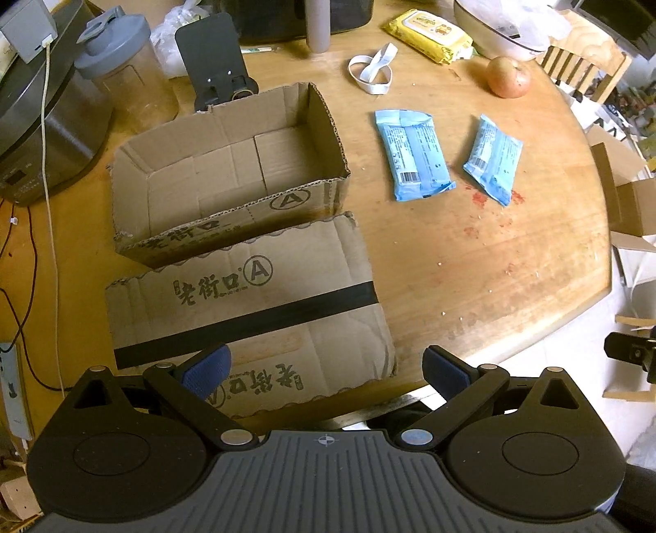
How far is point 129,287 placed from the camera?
21.7 centimetres

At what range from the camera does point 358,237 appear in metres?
0.232

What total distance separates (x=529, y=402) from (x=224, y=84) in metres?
0.387

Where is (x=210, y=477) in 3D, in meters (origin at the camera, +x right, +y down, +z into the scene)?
(-0.022, 0.038, 0.046)

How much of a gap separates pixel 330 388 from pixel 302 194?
159 millimetres

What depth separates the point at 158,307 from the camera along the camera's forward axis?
216mm

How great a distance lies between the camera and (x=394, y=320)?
30.7 cm

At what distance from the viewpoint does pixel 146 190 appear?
0.315 metres

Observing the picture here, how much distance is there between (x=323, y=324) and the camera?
0.220 metres

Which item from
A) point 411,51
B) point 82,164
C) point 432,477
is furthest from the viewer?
point 411,51

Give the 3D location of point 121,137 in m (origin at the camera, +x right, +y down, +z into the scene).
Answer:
(-0.299, -0.202, 0.338)

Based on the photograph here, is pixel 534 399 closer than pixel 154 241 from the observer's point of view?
Yes

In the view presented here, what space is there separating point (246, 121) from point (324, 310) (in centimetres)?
23.3

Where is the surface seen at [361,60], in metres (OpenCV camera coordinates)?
(0.052, -0.317, 0.365)

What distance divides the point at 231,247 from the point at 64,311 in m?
0.289

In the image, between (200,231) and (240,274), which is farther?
(200,231)

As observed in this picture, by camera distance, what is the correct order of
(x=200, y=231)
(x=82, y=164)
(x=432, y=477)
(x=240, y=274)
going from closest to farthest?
(x=432, y=477)
(x=240, y=274)
(x=200, y=231)
(x=82, y=164)

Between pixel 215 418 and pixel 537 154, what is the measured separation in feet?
1.679

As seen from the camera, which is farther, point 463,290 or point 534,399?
point 463,290

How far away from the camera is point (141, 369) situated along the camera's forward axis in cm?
20.5

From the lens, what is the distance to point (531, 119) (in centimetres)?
37.5

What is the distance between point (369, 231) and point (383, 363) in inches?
6.11

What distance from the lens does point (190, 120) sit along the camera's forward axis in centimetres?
27.0
